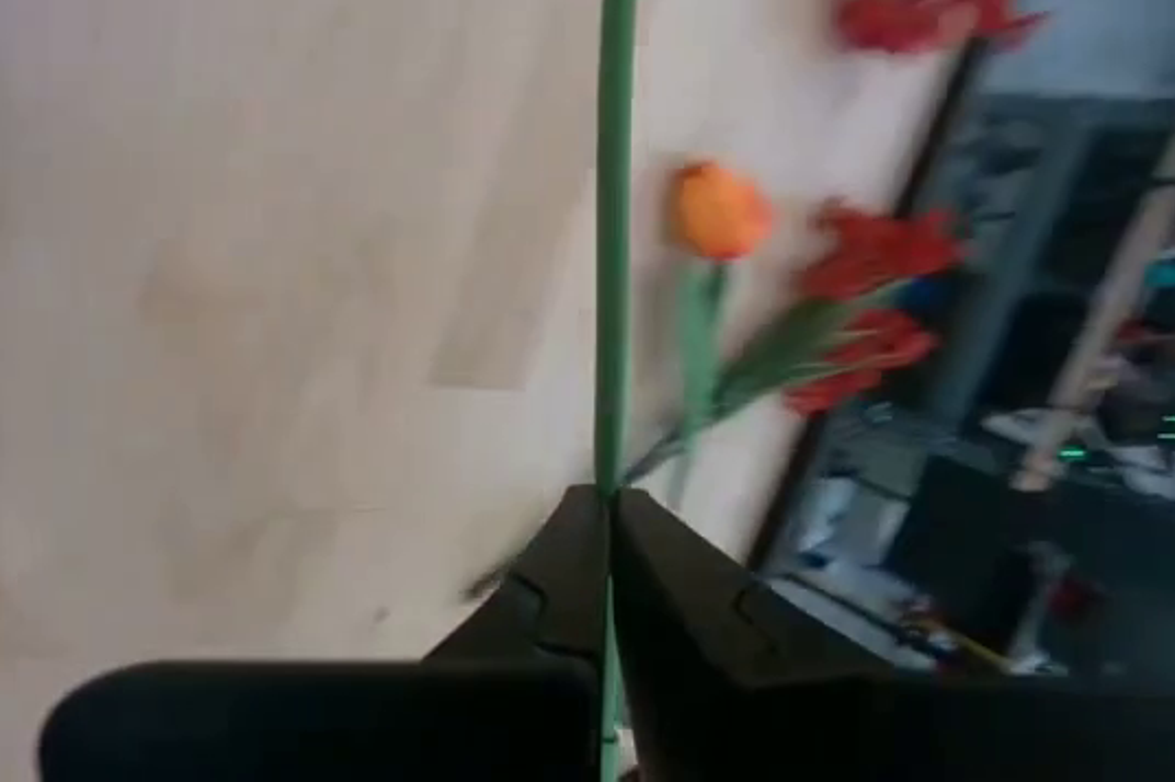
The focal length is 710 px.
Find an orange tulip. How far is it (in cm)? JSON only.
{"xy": [722, 202], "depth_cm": 28.3}
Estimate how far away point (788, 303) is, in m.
0.410
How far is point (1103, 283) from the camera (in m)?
2.199
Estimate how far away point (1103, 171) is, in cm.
224.2
